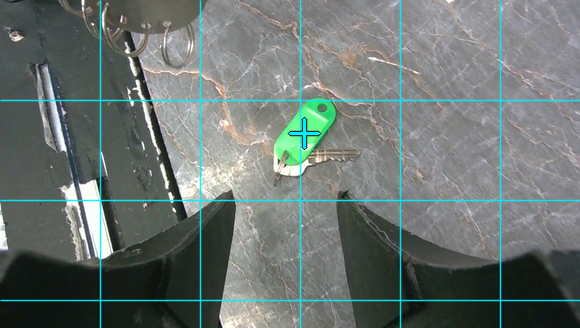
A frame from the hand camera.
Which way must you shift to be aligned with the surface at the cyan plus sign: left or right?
right

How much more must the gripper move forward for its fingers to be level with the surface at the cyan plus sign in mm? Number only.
47

